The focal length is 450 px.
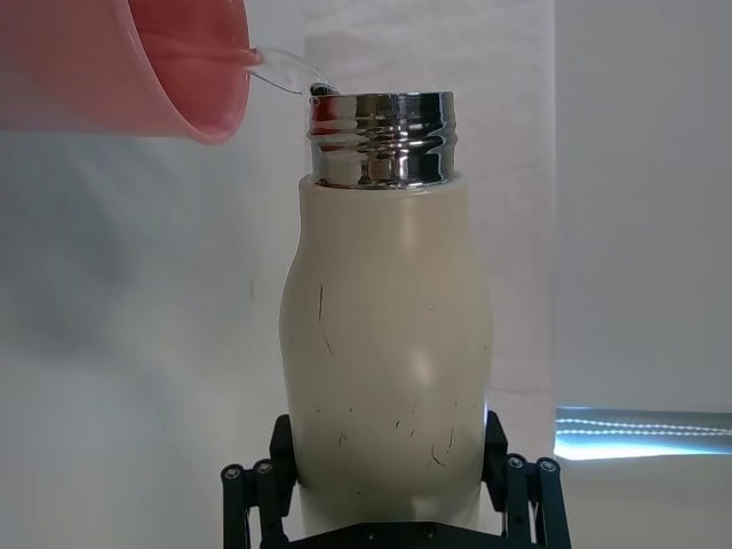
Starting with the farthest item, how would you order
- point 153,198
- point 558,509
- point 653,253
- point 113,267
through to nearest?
point 653,253, point 153,198, point 113,267, point 558,509

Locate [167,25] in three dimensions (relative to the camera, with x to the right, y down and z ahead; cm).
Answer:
(-6.4, -8.0, 14.0)

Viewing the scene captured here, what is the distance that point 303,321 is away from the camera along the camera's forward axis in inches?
5.05

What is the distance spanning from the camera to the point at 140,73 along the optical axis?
0.10 metres

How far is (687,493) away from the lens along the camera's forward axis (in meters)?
0.75

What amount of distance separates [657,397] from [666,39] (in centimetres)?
55.3

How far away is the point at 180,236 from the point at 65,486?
0.446 feet

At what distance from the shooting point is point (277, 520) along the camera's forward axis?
0.14 metres

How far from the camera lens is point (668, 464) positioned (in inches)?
29.64

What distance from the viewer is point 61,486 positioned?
0.563 feet

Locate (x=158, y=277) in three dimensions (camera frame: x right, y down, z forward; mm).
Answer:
(-111, -2, 236)

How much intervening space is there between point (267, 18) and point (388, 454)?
0.41m

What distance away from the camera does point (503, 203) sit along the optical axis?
21.74 inches

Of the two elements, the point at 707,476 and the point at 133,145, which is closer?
the point at 133,145

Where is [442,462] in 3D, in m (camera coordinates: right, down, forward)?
(0.022, 0.056, 0.138)

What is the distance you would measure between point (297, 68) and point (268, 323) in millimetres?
290

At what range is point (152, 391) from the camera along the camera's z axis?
0.755ft

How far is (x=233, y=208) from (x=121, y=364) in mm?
154

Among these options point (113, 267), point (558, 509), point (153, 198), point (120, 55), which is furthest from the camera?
point (153, 198)

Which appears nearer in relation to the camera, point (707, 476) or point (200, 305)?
point (200, 305)

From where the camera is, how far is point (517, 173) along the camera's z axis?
0.55m

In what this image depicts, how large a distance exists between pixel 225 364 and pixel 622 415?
70.5 cm

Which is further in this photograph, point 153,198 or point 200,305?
point 200,305
